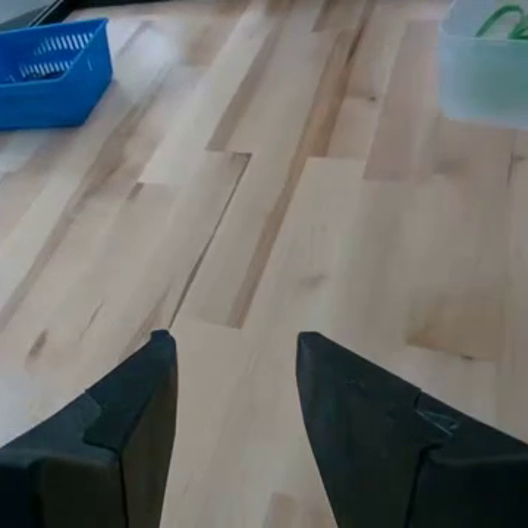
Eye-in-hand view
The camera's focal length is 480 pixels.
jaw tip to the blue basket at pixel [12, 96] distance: 42.4 centimeters
